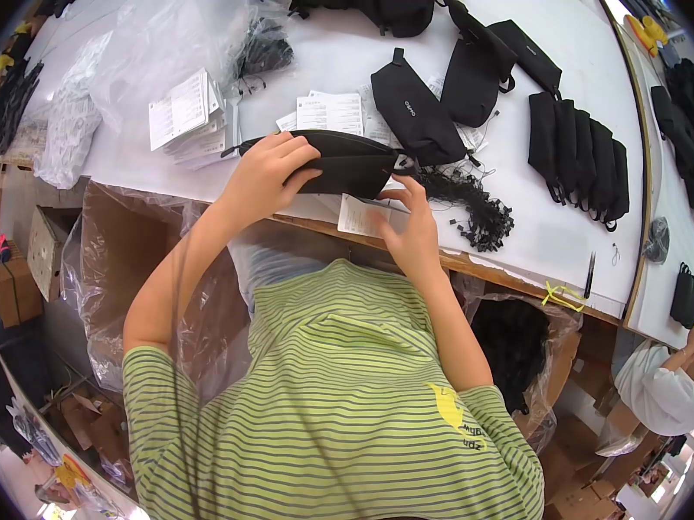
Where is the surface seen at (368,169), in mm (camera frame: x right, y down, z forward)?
(27, -117, 329)

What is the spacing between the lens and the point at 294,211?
0.399 metres

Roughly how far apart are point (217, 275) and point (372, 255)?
475mm

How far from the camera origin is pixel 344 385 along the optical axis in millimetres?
249

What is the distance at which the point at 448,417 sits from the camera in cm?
21.2

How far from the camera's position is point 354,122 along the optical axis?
368 millimetres

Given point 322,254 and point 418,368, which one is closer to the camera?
point 418,368

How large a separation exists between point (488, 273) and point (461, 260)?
5.8cm

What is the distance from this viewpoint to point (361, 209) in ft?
1.195

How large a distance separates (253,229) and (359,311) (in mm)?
304

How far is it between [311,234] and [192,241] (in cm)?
27.2

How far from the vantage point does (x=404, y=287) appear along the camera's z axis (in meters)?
0.436

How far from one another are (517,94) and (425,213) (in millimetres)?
358

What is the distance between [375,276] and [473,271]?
0.550 ft

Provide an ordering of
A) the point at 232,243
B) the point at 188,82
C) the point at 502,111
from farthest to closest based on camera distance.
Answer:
the point at 232,243, the point at 502,111, the point at 188,82

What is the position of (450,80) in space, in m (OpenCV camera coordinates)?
(0.166, -0.290, 0.336)

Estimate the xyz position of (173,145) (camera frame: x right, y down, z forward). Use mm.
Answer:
(-254, -169, 303)

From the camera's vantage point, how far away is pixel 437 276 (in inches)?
13.50

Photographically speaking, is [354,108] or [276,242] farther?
[276,242]

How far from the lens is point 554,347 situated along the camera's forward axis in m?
0.747

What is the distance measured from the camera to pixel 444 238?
0.404m

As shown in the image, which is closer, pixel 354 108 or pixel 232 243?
pixel 354 108

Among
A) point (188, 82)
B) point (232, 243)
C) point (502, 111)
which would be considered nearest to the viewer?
point (188, 82)
